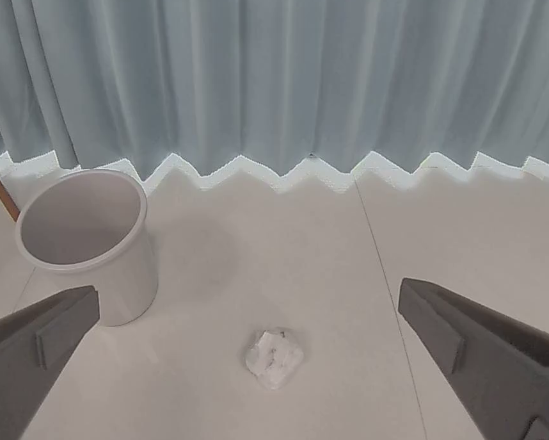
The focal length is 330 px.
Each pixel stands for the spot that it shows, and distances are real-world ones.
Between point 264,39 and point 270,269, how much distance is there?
50.0 centimetres

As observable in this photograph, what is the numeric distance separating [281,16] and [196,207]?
1.649 feet

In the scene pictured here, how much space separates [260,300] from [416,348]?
1.018 feet

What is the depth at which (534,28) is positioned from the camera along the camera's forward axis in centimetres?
59.4

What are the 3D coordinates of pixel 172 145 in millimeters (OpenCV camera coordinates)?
(-294, -207, 907)

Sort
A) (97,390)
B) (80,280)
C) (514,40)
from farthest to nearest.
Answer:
(514,40) → (97,390) → (80,280)

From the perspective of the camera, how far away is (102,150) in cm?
85.9

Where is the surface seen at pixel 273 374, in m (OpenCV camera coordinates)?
(0.001, 0.261, 0.559)

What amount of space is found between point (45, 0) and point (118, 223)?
52.3 centimetres

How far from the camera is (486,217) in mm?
810

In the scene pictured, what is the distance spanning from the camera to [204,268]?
28.40 inches

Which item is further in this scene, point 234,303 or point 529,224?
point 529,224

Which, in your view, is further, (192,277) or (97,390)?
(192,277)

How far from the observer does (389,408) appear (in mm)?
536

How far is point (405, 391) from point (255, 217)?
19.22 inches

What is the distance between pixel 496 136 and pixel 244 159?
0.75 meters

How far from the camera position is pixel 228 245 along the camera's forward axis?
763 millimetres

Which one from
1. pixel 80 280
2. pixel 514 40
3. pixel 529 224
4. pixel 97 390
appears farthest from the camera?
pixel 529 224

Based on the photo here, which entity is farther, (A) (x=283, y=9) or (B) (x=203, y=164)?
(B) (x=203, y=164)

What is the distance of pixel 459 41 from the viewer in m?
0.62

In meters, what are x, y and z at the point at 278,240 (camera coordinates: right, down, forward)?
(0.008, 0.047, 0.776)

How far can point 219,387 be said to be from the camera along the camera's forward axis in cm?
56.2

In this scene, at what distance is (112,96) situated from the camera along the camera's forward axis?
0.77m
